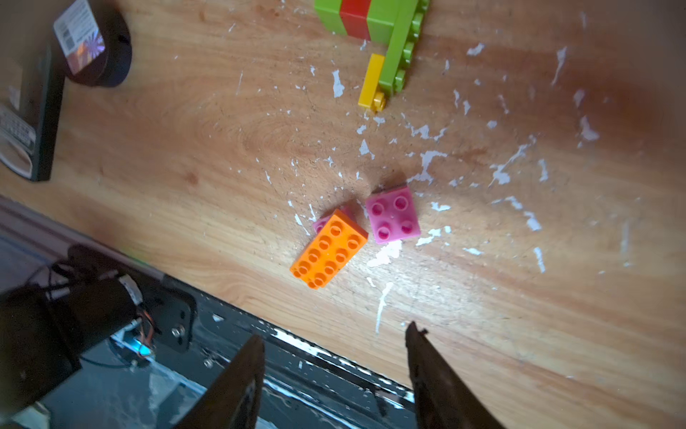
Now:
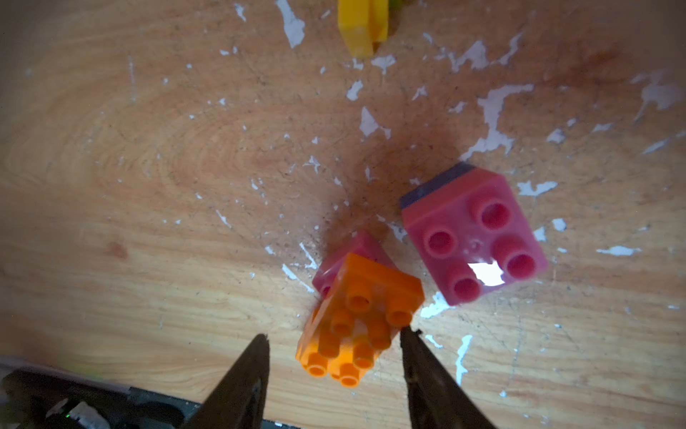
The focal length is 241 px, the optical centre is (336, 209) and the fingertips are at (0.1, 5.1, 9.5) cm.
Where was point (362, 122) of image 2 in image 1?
[361, 147]
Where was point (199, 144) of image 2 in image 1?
[267, 130]
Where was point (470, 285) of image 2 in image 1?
[385, 233]
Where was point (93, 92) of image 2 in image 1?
[213, 81]
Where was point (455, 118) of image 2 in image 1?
[407, 159]
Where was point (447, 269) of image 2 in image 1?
[378, 225]
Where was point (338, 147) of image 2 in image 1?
[345, 156]
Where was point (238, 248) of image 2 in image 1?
[271, 197]
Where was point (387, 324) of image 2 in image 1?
[346, 249]
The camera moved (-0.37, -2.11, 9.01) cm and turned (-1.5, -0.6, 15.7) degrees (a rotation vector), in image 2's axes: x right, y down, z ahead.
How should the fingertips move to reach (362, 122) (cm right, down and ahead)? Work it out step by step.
Match in image 1: (361, 147)
Lens distortion: small, but non-square pixels can throw off triangulation
Depth ~ 10.9 cm
Right of the camera ~ 1.2 cm
Down from the camera ~ -3.7 cm
From the fingertips = (right, down, depth) - fingertips = (1.2, -3.7, 10.9) - (0.1, 5.1, 9.5) = (1.1, -8.8, 1.4) cm
Between the fingers? no
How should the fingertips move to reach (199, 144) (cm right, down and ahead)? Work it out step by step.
Match in image 1: (267, 130)
Lens distortion: small
With the camera's turn undone = (267, 130) rotated by (1.5, 0.6, -15.7) degrees = (249, 145)
Parallax in x = 249 - 199 = 50 px
Pixels from centre = 249 - 336 = -87 px
Depth = (focal length * move right - pixels from centre * move ahead) / parallax = (241 * (-0.37) - (-87) * 9.01) / 50 = (-89.17 - (-783.87)) / 50 = 694.7 / 50 = 13.9 cm
Right of the camera ~ -7.9 cm
Down from the camera ~ -3.5 cm
From the fingertips = (right, down, depth) - fingertips = (-7.9, -3.5, 13.9) - (0.1, 5.1, 9.5) = (-8.0, -8.6, 4.4) cm
Between the fingers? no
